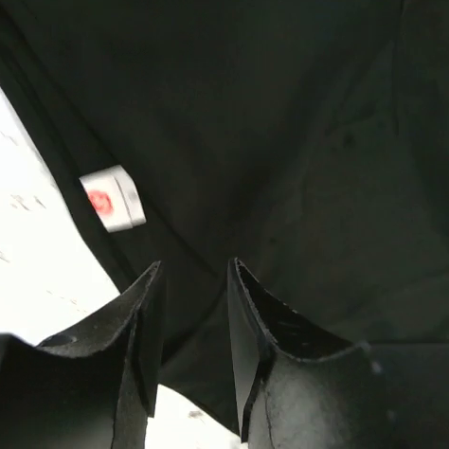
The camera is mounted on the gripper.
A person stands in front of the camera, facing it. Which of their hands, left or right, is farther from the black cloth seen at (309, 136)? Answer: Right
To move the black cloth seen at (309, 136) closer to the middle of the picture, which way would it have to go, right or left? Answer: Left
